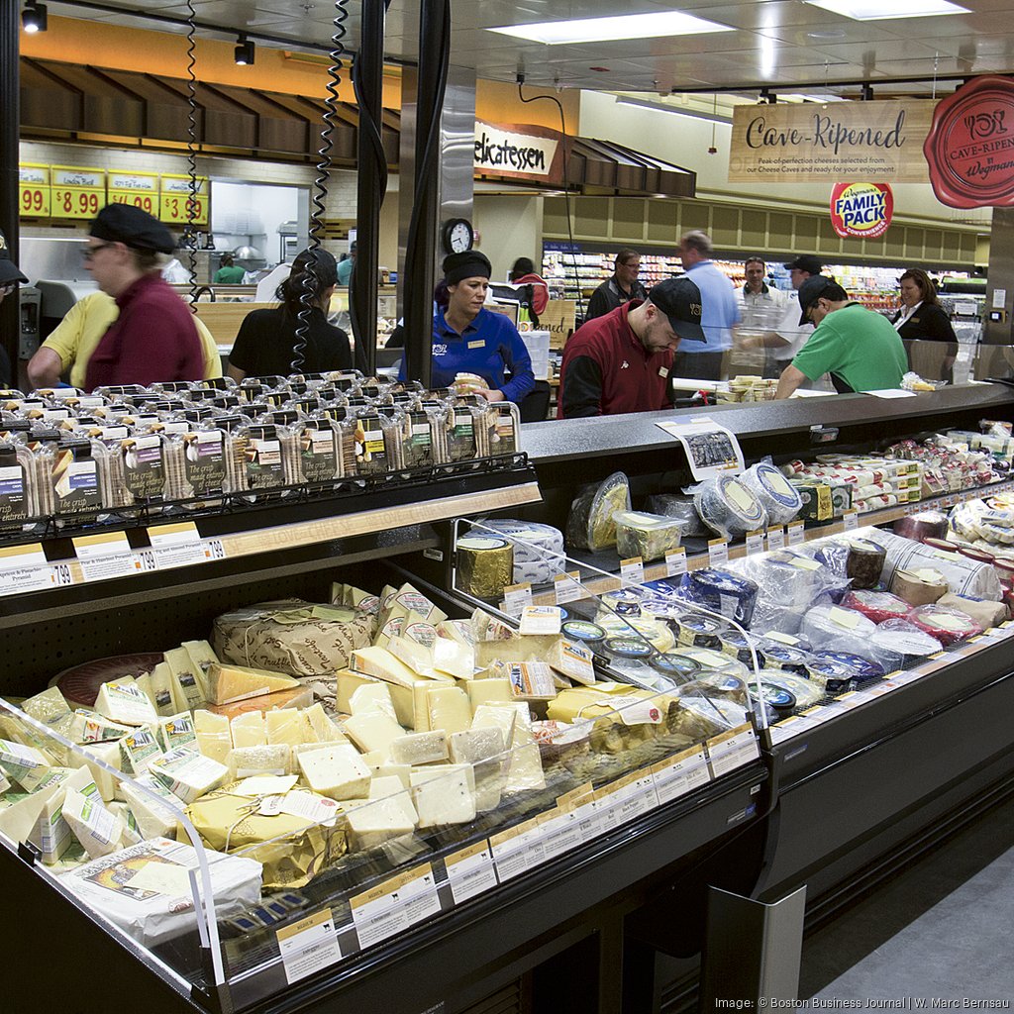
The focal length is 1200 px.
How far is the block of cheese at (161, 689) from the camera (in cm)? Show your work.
Opposite edges: (158, 663), (167, 716)
True span ~ 9.8 cm
Span in the image = sqrt((167 - 158)**2 + (716 - 663)**2) = 54 px
Depth = focal length * true span / span in the image = 1200 * 9.8 / 54 = 217.8 cm
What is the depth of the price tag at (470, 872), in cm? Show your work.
Opposite edges: (462, 848), (478, 895)
True span ~ 7.4 cm
Span in the image = sqrt((478 - 462)**2 + (895 - 848)**2) = 50 px
Depth = focal length * true span / span in the image = 1200 * 7.4 / 50 = 177.6 cm
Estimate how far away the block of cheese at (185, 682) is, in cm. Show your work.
Opposite edges: (174, 648), (194, 709)
True span ~ 11.8 cm
Span in the image = sqrt((194 - 174)**2 + (709 - 648)**2) = 64 px
Depth = focal length * true span / span in the image = 1200 * 11.8 / 64 = 221.2 cm
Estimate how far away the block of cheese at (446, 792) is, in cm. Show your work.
Opposite edges: (412, 795), (475, 795)
True span ~ 9.6 cm
Span in the image = 475 - 412 = 63 px
Depth = focal length * true span / span in the image = 1200 * 9.6 / 63 = 182.9 cm
